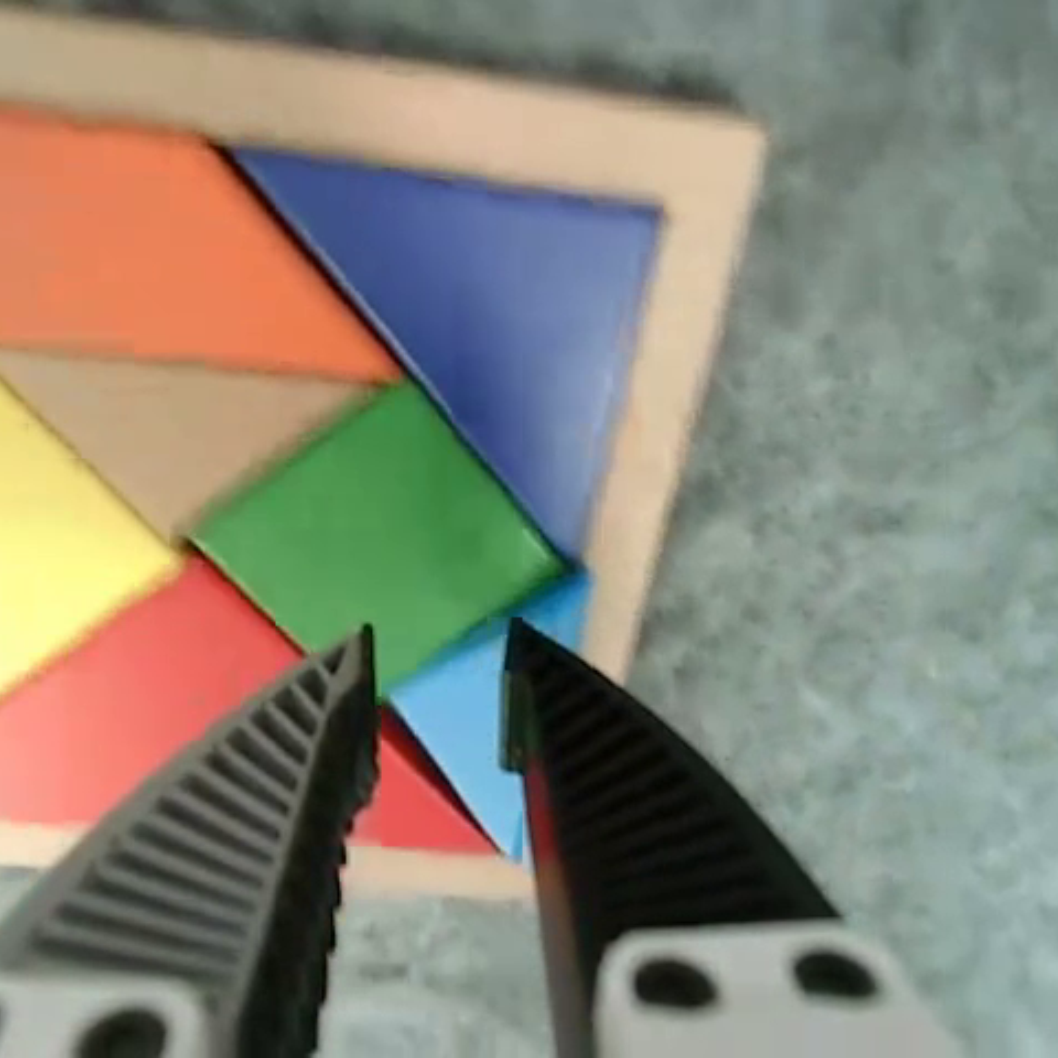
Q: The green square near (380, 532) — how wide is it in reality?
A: About 3.4 cm.
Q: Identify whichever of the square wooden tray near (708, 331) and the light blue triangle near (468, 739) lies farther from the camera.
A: The light blue triangle.
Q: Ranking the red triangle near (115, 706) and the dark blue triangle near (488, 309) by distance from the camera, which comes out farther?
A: The red triangle.
